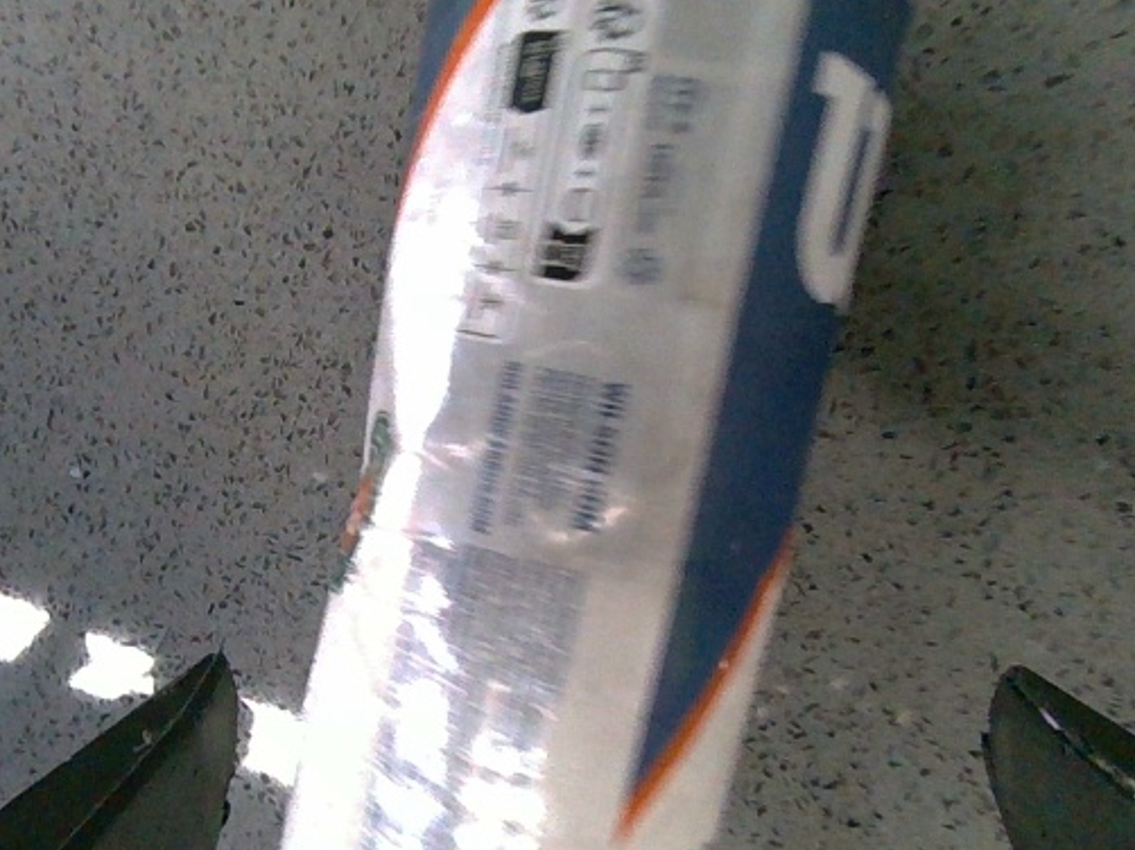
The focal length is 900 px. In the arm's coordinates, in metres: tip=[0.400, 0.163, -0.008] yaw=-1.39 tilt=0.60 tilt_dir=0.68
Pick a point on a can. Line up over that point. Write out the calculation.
Can: at (588, 453)
Going straight down, the gripper lands at: (602, 677)
Error right in the image ≈ -0.001 m
Error up in the image ≈ 0.027 m
Image right, in the arm's axes = (cos(yaw), sin(yaw)) = (cos(-1.39), sin(-1.39)) = (0.180, -0.984)
Image up, in the arm's axes = (-sin(yaw), cos(yaw)) = (0.984, 0.180)
Move = error right × image right + error up × image up = -0.001 × (0.180, -0.984) + 0.027 × (0.984, 0.180) = (0.026, 0.006) m
Goal = tip + move = (0.400, 0.163) + (0.026, 0.006) = (0.426, 0.169) m
Distance to move = √(0.026² + 0.006²) = 0.027 m
Lined up before moving (within 0.02 m)? 0.027 ≥ 0.02, so no
